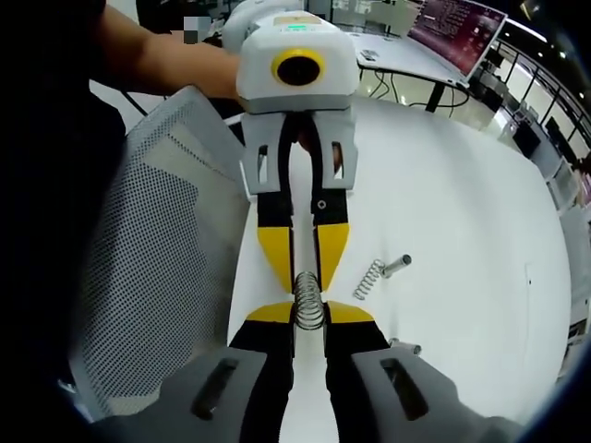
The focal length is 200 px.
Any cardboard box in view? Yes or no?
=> No.
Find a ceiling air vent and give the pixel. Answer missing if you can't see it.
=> missing
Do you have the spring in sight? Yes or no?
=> Yes.
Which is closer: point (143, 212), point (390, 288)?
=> Point (143, 212).
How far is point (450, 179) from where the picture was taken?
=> About 0.290 meters.
